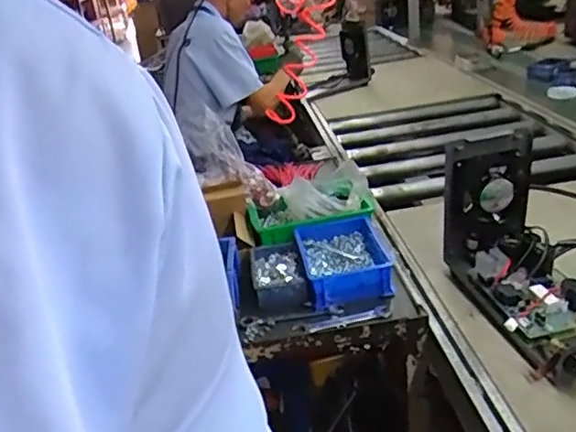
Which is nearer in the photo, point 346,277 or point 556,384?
point 556,384

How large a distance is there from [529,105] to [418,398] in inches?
51.31

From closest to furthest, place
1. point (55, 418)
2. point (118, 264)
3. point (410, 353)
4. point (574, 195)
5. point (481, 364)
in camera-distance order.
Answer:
point (55, 418) < point (118, 264) < point (481, 364) < point (410, 353) < point (574, 195)

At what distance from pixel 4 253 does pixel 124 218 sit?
0.127ft

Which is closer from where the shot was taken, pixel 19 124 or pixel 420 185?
pixel 19 124

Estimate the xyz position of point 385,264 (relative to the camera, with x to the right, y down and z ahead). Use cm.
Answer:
(17.2, 8.6, 103.9)

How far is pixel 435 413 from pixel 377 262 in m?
0.57

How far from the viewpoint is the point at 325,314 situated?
3.314 ft

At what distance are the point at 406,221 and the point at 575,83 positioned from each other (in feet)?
3.45

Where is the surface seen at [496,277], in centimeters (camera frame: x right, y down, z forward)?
(33.7, 10.0, 96.1)

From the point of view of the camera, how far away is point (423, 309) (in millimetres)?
978

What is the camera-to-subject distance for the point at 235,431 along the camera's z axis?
0.26 m

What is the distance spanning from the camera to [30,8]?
6.68 inches

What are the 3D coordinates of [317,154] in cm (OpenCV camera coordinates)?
(8.8, -18.7, 178.6)

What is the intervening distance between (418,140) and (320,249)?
0.78 m

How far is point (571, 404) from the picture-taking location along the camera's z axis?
0.77 metres

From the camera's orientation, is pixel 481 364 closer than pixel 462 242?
Yes

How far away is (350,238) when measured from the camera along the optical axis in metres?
1.16

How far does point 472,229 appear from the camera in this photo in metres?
1.07

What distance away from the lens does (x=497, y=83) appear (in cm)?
226.3

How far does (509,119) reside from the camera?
1903 mm

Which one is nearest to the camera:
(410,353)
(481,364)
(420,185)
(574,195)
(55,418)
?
(55,418)

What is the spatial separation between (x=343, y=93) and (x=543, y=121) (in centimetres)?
78.2
